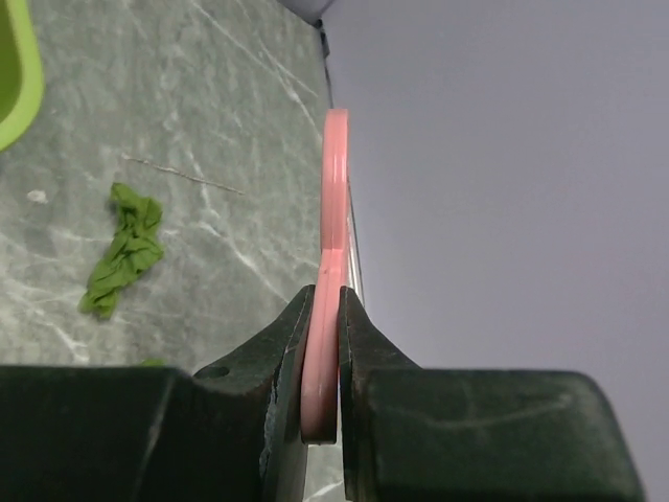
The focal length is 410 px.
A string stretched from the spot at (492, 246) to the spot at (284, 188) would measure 8in.
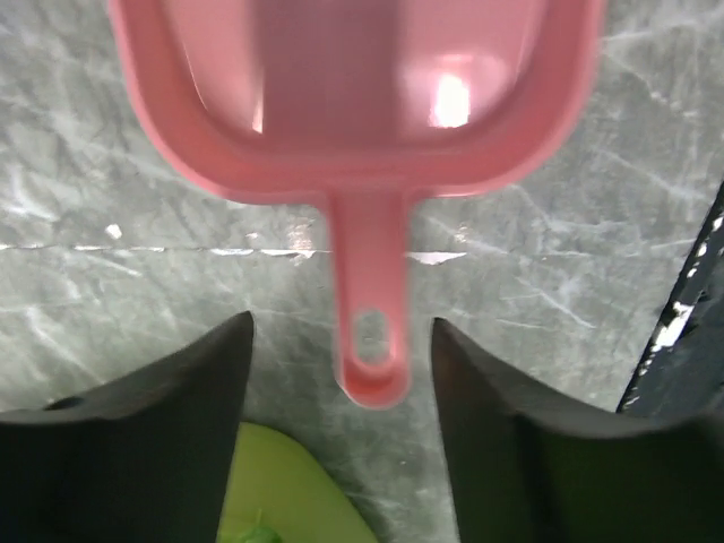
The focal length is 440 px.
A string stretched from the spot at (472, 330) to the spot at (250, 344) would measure 5in.
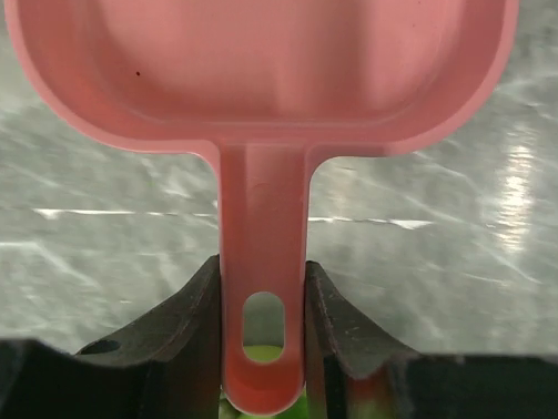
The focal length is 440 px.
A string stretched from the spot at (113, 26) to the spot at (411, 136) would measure 4in.
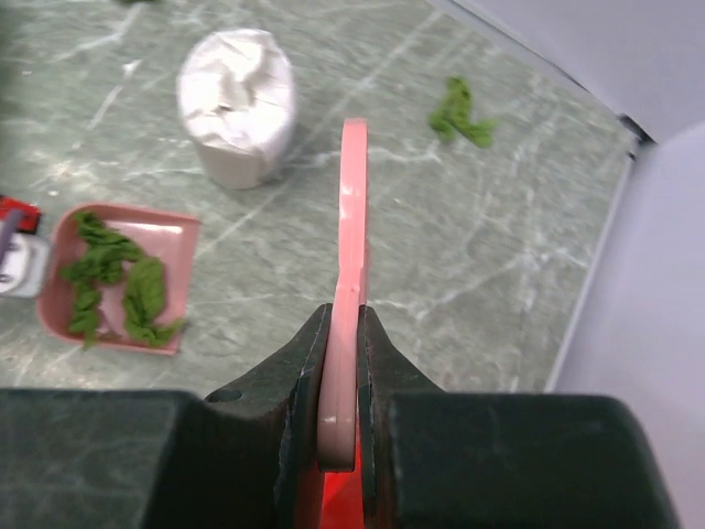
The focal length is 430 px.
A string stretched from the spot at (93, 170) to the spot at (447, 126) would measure 16in.
